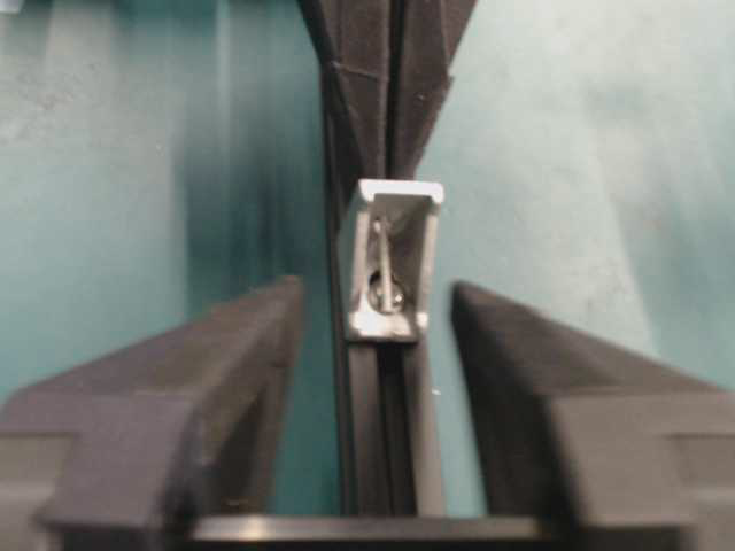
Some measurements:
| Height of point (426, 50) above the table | 80 mm |
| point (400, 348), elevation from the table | 35 mm |
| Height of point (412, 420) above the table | 36 mm |
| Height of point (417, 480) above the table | 36 mm |
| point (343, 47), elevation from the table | 79 mm |
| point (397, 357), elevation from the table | 34 mm |
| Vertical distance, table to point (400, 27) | 81 mm |
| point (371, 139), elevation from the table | 68 mm |
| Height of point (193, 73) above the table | 0 mm |
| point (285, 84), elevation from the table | 0 mm |
